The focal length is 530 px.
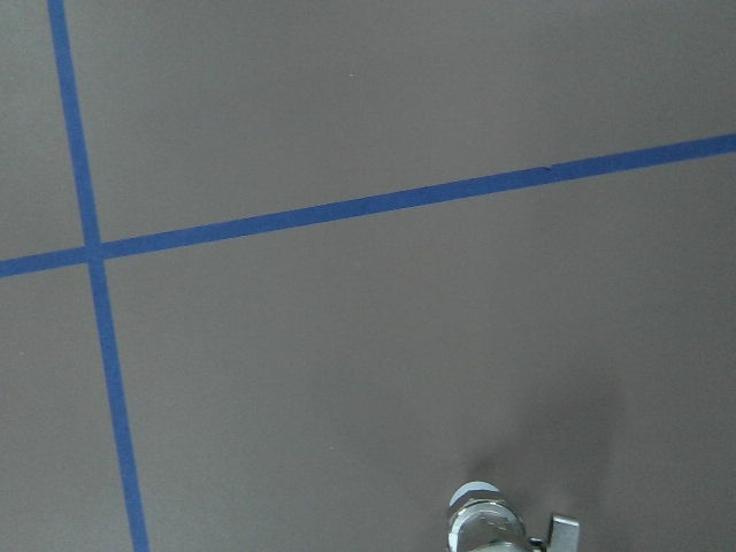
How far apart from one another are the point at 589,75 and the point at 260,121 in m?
0.189

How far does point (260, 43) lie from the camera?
0.311 m

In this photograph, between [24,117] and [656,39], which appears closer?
[656,39]

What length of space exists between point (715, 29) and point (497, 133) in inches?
5.19

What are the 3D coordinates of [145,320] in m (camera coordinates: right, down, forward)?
(-0.134, 0.025, 0.321)

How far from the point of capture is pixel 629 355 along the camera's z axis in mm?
302

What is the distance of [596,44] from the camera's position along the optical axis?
0.298 m

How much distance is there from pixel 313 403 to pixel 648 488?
198 millimetres

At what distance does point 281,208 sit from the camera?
313 mm

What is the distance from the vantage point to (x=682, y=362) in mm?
300

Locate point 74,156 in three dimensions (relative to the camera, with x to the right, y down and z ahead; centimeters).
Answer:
(-17.6, -7.3, 32.0)

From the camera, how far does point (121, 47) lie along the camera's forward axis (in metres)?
0.316

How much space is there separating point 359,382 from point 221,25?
224 mm

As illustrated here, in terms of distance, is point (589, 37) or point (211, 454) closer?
point (589, 37)

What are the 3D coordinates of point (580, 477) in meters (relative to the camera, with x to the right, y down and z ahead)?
(0.122, 0.115, 0.306)

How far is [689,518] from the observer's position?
30.3cm

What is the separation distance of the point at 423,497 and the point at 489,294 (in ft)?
0.409

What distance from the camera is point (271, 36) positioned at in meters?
0.310

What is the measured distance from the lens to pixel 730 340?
0.978 ft

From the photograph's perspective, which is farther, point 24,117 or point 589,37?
point 24,117

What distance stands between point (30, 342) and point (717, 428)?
407 mm
